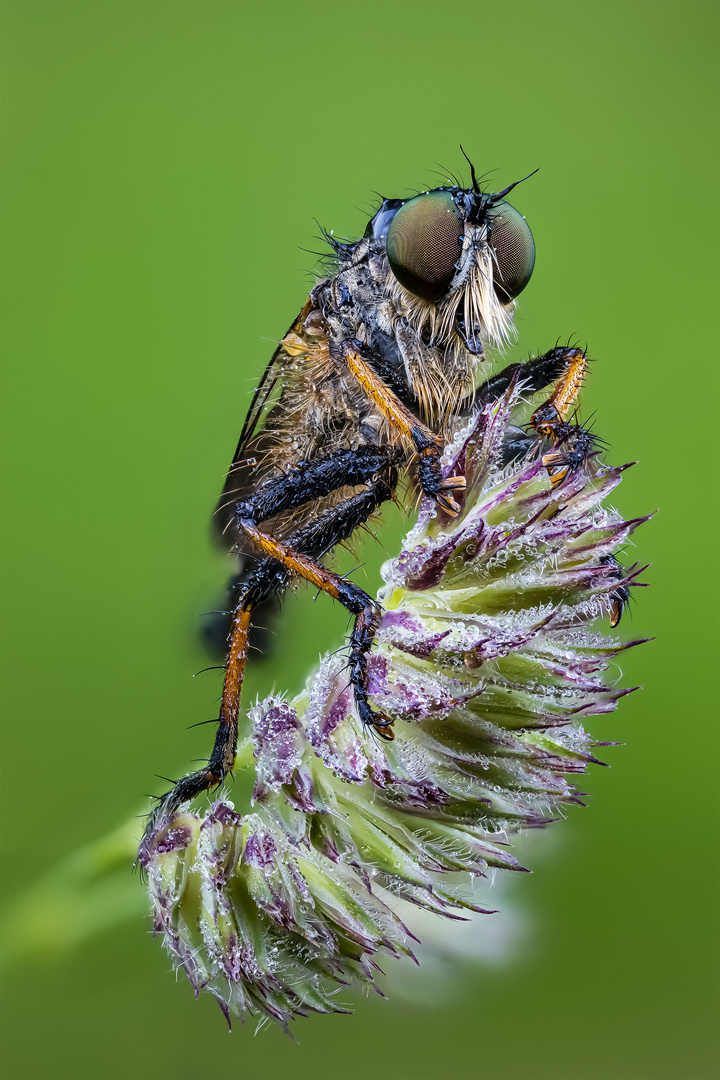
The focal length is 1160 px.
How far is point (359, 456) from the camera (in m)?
0.021
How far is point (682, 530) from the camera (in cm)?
2.6
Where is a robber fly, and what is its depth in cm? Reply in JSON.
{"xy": [378, 413], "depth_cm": 2.1}
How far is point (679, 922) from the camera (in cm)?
2.3
